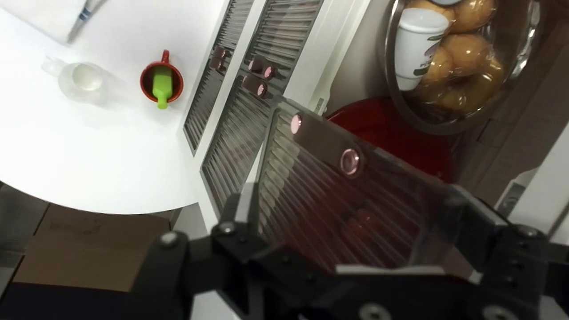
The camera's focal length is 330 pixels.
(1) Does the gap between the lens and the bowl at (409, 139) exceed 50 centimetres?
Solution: no
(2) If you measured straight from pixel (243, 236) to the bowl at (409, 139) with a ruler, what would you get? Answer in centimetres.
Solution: 35.8 centimetres
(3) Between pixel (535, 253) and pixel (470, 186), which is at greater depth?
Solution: pixel (470, 186)
